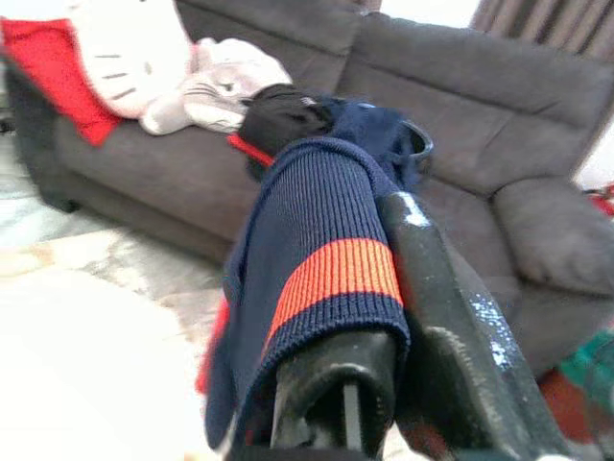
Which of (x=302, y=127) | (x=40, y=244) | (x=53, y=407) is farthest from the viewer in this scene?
(x=40, y=244)

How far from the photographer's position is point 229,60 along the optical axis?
1205mm

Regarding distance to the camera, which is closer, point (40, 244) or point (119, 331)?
point (119, 331)

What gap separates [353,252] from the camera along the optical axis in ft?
0.20

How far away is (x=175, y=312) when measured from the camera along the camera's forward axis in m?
1.17

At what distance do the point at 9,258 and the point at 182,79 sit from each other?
0.76 metres

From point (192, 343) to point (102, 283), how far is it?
0.35 m

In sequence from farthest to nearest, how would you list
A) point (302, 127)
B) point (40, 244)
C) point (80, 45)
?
point (40, 244)
point (80, 45)
point (302, 127)

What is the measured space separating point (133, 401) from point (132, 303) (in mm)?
320

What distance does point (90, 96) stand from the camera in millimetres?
1093

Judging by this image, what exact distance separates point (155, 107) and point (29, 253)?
2.032ft

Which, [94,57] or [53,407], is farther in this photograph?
[94,57]

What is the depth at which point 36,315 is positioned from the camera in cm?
104.2

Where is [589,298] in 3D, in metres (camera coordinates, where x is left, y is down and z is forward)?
(-0.694, 0.173, 0.952)

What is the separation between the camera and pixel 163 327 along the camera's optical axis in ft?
3.67

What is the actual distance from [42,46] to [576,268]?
4.851 ft

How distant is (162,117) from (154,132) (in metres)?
0.05

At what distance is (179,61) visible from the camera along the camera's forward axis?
1.20 meters

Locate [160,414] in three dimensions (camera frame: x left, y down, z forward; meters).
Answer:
(0.351, 0.445, 0.923)

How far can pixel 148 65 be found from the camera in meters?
1.10

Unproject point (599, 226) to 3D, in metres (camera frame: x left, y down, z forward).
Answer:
(-0.761, -0.004, 1.010)

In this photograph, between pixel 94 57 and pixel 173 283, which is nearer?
pixel 94 57

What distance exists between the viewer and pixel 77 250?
1.28 m
